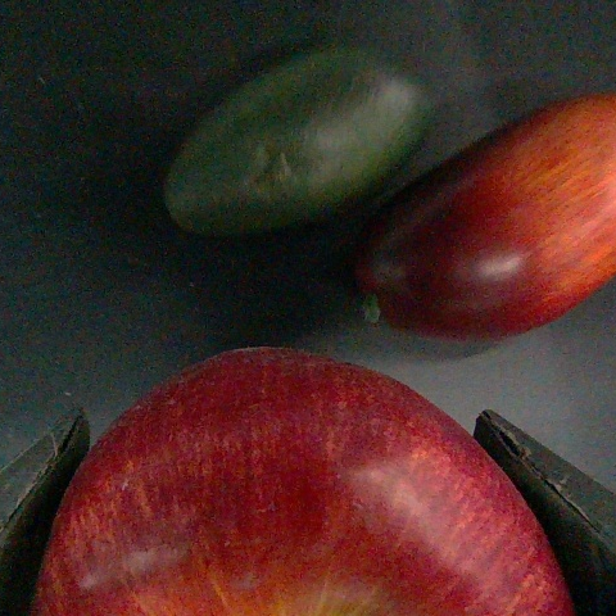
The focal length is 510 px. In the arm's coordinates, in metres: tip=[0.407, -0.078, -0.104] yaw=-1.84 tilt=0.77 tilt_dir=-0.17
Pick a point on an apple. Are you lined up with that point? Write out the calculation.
Apple: pixel (284, 481)
Going straight down, the gripper lands at: (280, 428)
Offset right in the image ≈ 0.001 m
Offset up in the image ≈ -0.007 m
Image right, in the arm's axes = (cos(yaw), sin(yaw)) = (cos(-1.84), sin(-1.84)) = (-0.266, -0.964)
Image up, in the arm's axes = (-sin(yaw), cos(yaw)) = (0.964, -0.266)
Move = offset right × image right + offset up × image up = 0.001 × (-0.266, -0.964) + (-0.007) × (0.964, -0.266) = (-0.007, 0.001) m
New position = tip + move = (0.407, -0.078) + (-0.007, 0.001) = (0.400, -0.077) m
Distance to move = √((-0.007)² + 0.001²) = 0.007 m
Lined up (within 0.02 m)? 0.007 < 0.02, so yes
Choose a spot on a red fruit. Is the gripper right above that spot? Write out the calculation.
Red fruit: pixel (501, 240)
Going straight down, the gripper lands at: (280, 428)
Offset right in the image ≈ 0.066 m
Offset up in the image ≈ 0.058 m
Image right, in the arm's axes = (cos(yaw), sin(yaw)) = (cos(-1.84), sin(-1.84)) = (-0.266, -0.964)
Image up, in the arm's axes = (-sin(yaw), cos(yaw)) = (0.964, -0.266)
Move = offset right × image right + offset up × image up = 0.066 × (-0.266, -0.964) + 0.058 × (0.964, -0.266) = (0.038, -0.079) m
New position = tip + move = (0.407, -0.078) + (0.038, -0.079) = (0.445, -0.157) m
Distance to move = √(0.038² + (-0.079)²) = 0.088 m
Lined up (within 0.02 m)? 0.088 ≥ 0.02, so no
